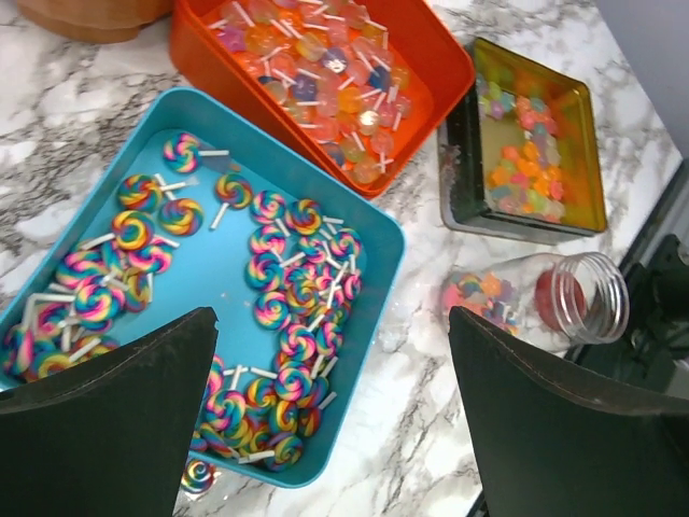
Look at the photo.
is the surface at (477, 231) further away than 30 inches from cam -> No.
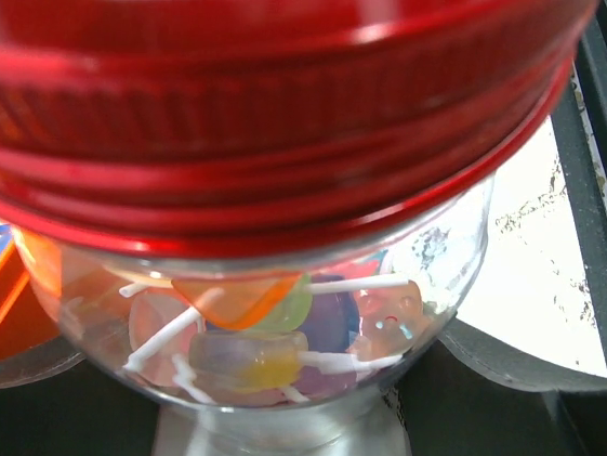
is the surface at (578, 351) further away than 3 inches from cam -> Yes.
